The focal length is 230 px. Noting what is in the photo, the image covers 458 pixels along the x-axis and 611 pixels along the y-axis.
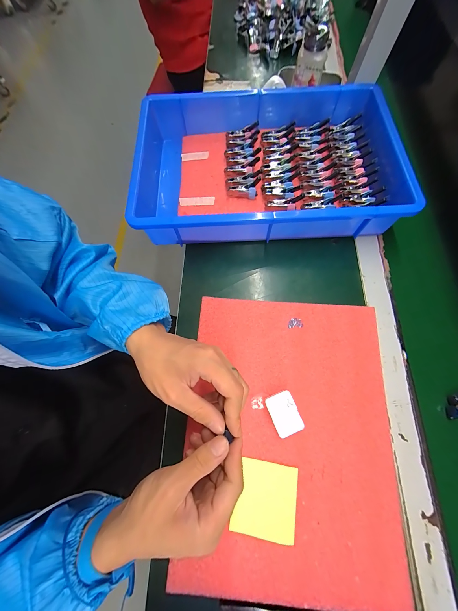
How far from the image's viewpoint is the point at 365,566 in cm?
25.3

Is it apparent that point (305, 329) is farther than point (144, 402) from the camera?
No

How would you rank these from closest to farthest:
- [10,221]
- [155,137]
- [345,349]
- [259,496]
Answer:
[10,221], [259,496], [345,349], [155,137]

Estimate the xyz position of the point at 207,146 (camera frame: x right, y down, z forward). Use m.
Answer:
(-0.043, -0.325, 0.464)

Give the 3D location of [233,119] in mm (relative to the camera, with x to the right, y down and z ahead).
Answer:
(8, -373, 456)

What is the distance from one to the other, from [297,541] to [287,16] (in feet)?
3.372

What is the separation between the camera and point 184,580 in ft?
0.833

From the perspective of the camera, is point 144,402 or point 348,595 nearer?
point 348,595

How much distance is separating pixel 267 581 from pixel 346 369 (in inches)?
10.12

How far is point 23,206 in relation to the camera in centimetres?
26.2

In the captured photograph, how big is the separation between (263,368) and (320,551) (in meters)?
0.209

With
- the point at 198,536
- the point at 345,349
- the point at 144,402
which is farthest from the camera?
the point at 144,402

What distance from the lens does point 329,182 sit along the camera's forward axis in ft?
1.337

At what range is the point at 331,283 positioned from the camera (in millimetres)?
384

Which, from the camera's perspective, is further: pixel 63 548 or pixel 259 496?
pixel 259 496

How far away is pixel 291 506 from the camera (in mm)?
272

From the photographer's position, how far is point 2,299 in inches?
9.01

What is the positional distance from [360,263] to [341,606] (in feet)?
1.404

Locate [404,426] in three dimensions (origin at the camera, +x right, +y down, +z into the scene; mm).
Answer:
(236, 163, 306)

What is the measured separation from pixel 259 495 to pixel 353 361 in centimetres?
21.3

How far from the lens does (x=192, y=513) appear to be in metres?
0.194

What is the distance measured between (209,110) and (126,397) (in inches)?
21.61

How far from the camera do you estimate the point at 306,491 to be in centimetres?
27.8
